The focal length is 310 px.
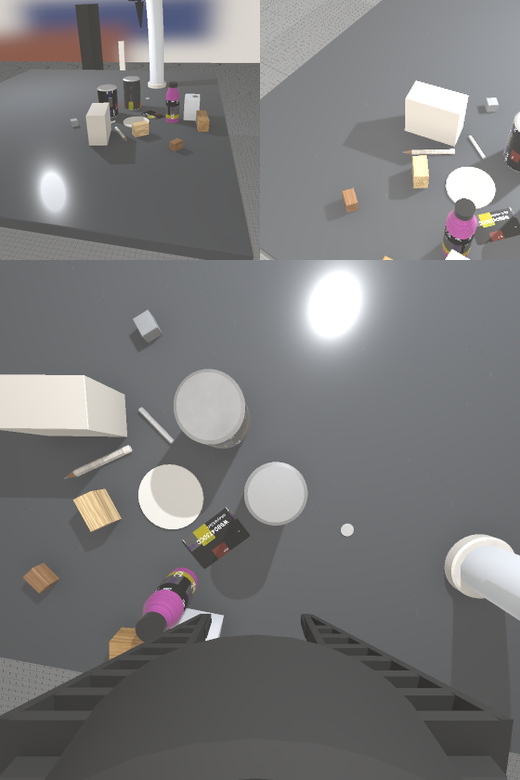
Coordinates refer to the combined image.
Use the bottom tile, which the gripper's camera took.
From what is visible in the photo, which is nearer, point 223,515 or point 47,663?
point 223,515

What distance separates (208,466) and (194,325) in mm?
181

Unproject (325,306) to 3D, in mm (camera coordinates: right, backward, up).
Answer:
(84, -399, 272)

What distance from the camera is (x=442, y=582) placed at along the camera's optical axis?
463 millimetres

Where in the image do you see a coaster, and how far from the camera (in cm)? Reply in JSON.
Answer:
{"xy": [171, 497], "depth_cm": 44.3}

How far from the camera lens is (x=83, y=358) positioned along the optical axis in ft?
1.364

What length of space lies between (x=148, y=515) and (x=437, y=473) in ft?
1.343

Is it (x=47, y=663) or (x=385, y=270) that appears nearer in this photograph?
(x=385, y=270)

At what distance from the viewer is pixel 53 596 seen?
18.82 inches

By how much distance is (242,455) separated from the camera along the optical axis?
43.5 cm

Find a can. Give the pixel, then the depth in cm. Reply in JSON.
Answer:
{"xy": [275, 493], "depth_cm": 32.2}

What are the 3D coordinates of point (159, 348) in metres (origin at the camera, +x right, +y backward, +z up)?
(-0.131, -0.412, 0.224)

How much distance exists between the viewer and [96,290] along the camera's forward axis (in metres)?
0.401

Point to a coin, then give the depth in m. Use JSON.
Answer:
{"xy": [346, 529], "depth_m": 0.449}

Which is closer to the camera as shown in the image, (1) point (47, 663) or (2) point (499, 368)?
(2) point (499, 368)

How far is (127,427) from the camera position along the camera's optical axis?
0.431 metres

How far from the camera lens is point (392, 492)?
17.34 inches

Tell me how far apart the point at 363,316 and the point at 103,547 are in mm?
475

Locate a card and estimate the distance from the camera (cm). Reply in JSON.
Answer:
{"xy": [215, 538], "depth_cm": 45.6}

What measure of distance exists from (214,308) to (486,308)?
0.343 meters

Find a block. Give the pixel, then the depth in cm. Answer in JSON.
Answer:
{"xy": [97, 509], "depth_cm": 41.2}

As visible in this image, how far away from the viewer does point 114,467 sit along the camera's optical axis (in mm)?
441

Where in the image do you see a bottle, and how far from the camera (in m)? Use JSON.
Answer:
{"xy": [166, 603], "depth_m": 0.362}
